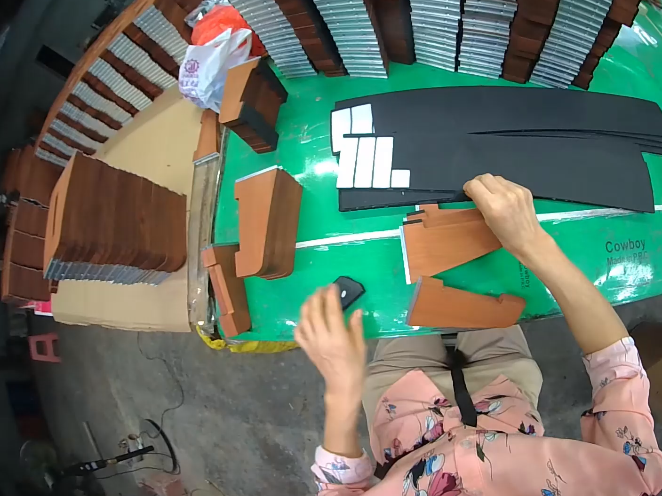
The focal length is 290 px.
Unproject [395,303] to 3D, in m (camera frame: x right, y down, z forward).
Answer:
(0.095, 0.082, 0.414)

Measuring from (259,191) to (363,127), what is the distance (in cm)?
20.1

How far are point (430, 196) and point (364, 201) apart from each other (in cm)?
9.8

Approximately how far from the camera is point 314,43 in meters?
0.427

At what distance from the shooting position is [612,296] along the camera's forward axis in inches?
11.21

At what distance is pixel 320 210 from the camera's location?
472 millimetres

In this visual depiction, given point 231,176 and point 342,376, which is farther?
point 231,176

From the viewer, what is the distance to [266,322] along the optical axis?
0.471 meters

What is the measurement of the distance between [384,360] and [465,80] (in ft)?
1.851

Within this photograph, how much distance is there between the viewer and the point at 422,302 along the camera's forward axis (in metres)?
0.355

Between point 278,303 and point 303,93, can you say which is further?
point 303,93

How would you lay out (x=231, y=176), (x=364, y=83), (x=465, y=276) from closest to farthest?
(x=465, y=276)
(x=364, y=83)
(x=231, y=176)

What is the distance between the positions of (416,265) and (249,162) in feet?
1.256

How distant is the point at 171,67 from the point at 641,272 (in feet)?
4.090

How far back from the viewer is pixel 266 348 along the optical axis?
1.053 metres

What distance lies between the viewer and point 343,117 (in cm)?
47.2

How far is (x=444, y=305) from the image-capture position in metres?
0.347

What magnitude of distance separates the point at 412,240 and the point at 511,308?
0.546 feet

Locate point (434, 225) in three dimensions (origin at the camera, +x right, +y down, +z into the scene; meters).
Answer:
(0.137, -0.031, 0.369)

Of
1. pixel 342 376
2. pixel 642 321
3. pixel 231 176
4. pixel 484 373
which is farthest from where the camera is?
pixel 642 321

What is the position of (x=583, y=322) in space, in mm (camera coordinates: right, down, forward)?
(274, 83, 219)

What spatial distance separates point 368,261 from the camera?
433 mm

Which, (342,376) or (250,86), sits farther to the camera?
(250,86)
